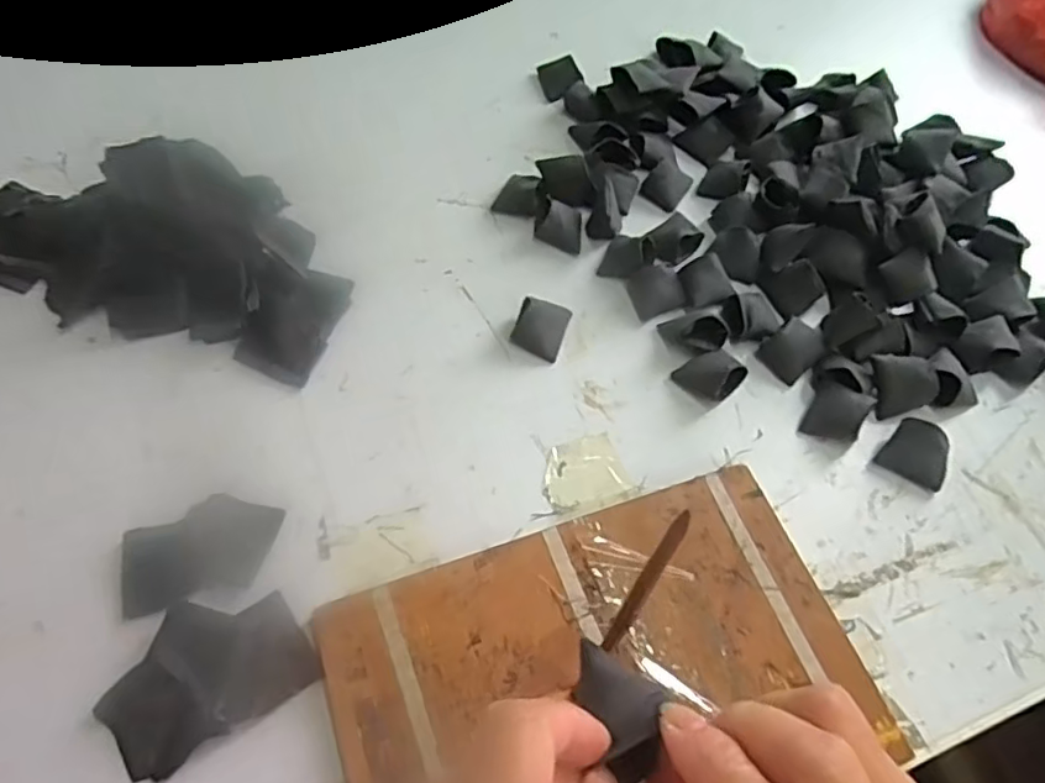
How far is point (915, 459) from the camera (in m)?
0.444
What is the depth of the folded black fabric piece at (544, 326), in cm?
49.7
